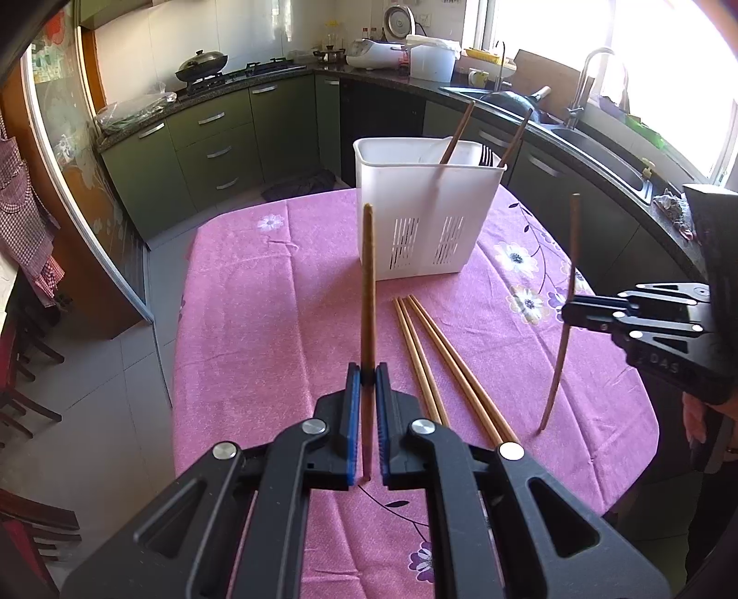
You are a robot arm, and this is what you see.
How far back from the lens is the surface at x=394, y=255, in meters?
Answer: 0.309 meters or so.
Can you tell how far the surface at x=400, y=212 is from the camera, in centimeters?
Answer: Close to 25.9 centimeters.
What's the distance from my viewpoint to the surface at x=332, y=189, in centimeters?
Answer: 171.5 centimeters, roughly.
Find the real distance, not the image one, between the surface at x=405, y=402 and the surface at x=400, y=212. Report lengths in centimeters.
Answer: Roughly 20.3 centimeters.
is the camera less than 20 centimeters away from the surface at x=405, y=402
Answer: Yes.
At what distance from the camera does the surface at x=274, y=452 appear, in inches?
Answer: That's 2.6 inches.
